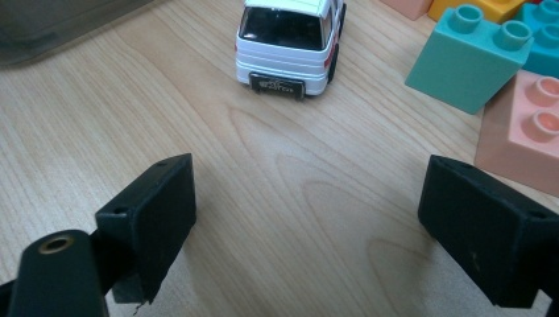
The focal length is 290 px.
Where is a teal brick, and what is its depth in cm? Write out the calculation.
Pixel: (472, 56)
Edges: (430, 34), (510, 78)
Size in pixels = √((510 - 430)² + (78 - 34)²) = 91 px
Real size ≈ 3.2 cm
Distance from the camera = focal length × real size / size in pixels = 290 × 3.2 / 91 = 10.2 cm
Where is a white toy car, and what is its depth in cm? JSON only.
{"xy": [288, 42], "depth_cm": 10.4}
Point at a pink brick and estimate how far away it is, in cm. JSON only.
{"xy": [526, 130], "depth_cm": 9.4}
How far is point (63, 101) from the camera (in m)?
0.125
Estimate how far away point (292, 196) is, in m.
0.104
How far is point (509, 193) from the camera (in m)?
0.063
